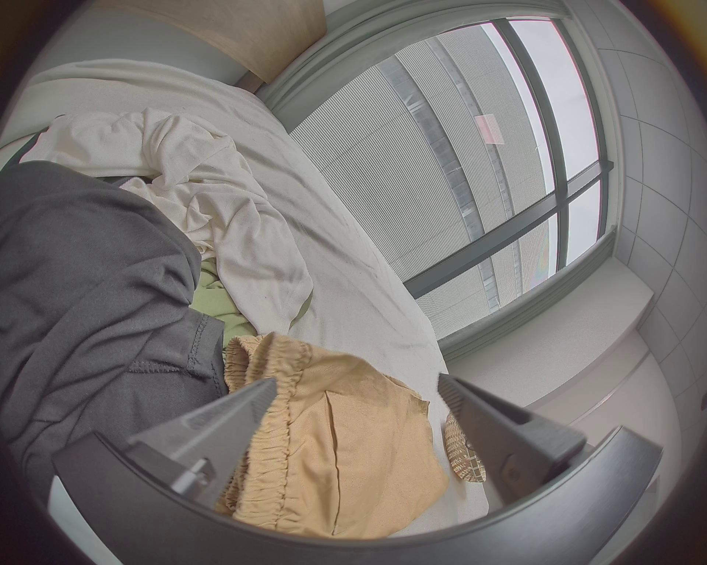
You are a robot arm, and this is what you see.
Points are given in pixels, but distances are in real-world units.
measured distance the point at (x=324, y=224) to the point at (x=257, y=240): 32.9 cm
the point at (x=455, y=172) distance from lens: 103.4 cm
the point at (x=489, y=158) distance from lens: 94.0 cm
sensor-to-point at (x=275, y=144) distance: 49.2 cm
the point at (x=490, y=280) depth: 161.5 cm
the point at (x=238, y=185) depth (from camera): 17.0 cm
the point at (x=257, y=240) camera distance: 18.9 cm
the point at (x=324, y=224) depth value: 49.8 cm
